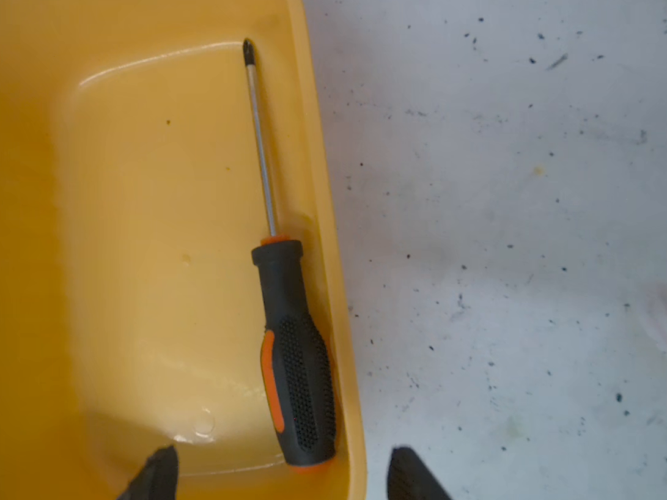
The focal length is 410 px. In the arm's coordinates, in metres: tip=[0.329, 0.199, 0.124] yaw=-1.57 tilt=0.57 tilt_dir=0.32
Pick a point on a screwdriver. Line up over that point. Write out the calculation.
Screwdriver: pixel (296, 361)
Where the gripper would land: (319, 366)
Error right in the image ≈ -0.010 m
Error up in the image ≈ 0.002 m
Image right, in the arm's axes = (cos(yaw), sin(yaw)) = (cos(-1.57), sin(-1.57)) = (0.001, -1.000)
Image up, in the arm's axes = (-sin(yaw), cos(yaw)) = (1.000, 0.001)
Move = error right * image right + error up * image up = -0.010 * (0.001, -1.000) + 0.002 * (1.000, 0.001) = (0.002, 0.010) m
Target = tip + move = (0.329, 0.199) + (0.002, 0.010) = (0.331, 0.209) m
Length of the move = sqrt(0.002^2 + 0.010^2) = 0.010 m
Lined up to begin with (within 0.02 m)? 0.010 < 0.02, so yes
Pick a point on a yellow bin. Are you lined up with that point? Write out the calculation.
Yellow bin: pixel (100, 206)
Where the gripper would land: (319, 366)
Error right in the image ≈ -0.126 m
Error up in the image ≈ 0.072 m
Image right, in the arm's axes = (cos(yaw), sin(yaw)) = (cos(-1.57), sin(-1.57)) = (0.001, -1.000)
Image up, in the arm's axes = (-sin(yaw), cos(yaw)) = (1.000, 0.001)
Move = error right * image right + error up * image up = -0.126 * (0.001, -1.000) + 0.072 * (1.000, 0.001) = (0.072, 0.126) m
Target = tip + move = (0.329, 0.199) + (0.072, 0.126) = (0.401, 0.325) m
Length of the move = sqrt(0.072^2 + 0.126^2) = 0.145 m
Lined up (within 0.02 m)? 0.145 >= 0.02, so no
